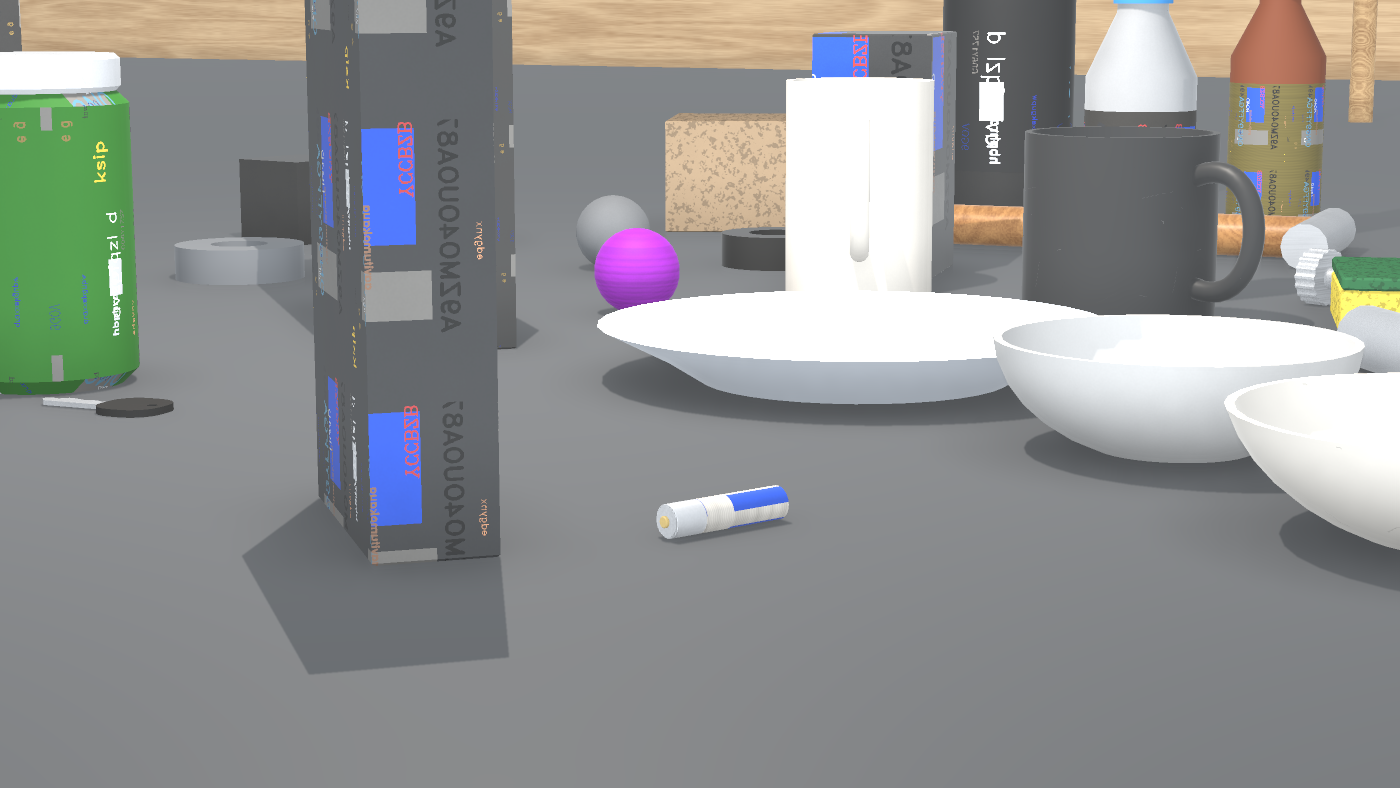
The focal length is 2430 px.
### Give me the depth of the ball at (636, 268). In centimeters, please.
119.1cm

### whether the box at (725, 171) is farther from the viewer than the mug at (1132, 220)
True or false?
True

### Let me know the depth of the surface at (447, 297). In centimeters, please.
68.3cm

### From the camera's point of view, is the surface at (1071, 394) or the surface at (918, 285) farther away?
The surface at (918, 285)

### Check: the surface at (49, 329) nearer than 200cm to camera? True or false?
True

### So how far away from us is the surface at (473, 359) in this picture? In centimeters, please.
68.8cm

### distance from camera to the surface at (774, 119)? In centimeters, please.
161.7cm

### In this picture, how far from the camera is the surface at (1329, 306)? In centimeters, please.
123.9cm

